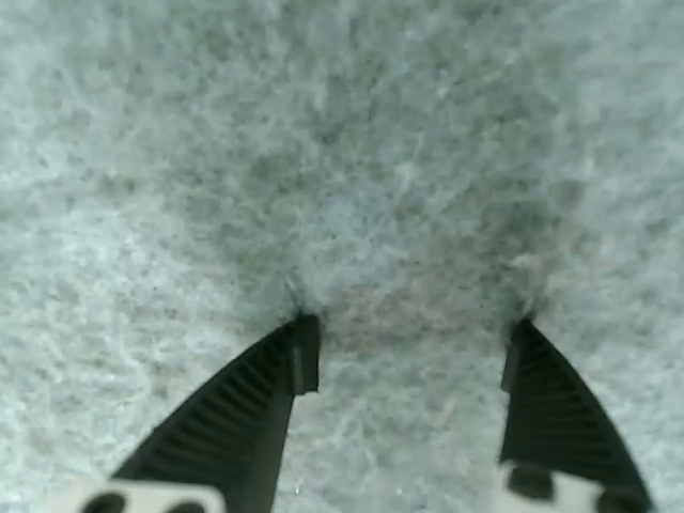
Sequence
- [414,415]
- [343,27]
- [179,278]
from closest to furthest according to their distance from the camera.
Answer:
1. [343,27]
2. [179,278]
3. [414,415]

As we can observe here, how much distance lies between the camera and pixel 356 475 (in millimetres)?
165

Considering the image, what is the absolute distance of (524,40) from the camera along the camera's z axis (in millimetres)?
93

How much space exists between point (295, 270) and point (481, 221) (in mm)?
47

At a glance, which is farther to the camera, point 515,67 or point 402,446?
point 402,446

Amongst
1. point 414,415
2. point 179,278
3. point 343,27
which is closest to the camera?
point 343,27

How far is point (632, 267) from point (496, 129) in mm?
52

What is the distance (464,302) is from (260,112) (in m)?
0.069

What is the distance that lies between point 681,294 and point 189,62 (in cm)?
12.9

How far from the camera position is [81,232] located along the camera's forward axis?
0.385 ft

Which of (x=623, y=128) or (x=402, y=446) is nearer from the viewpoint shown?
(x=623, y=128)

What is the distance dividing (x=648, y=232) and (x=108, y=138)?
0.124 meters

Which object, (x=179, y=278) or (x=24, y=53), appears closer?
(x=24, y=53)

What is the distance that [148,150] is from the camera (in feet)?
0.349

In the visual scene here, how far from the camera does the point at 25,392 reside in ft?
0.481

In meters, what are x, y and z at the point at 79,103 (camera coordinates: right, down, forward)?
(-0.055, -0.032, 0.101)

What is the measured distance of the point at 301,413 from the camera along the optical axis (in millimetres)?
148

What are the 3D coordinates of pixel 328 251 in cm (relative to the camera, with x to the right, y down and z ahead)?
(-0.3, -0.1, 11.9)

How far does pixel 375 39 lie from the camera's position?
9.4 centimetres

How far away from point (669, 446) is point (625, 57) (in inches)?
4.90

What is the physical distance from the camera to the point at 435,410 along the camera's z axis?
0.147 m

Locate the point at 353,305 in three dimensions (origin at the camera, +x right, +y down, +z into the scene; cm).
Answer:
(0.3, 1.3, 12.8)

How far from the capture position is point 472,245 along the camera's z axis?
117 mm
